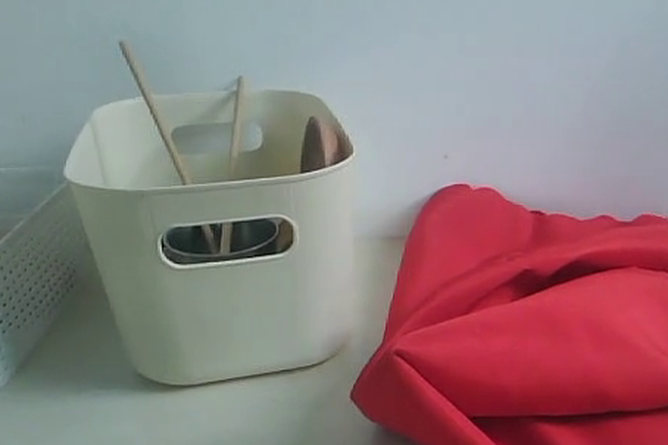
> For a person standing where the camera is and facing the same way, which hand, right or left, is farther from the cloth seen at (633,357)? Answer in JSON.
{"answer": "left"}
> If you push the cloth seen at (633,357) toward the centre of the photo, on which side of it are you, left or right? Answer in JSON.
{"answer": "right"}
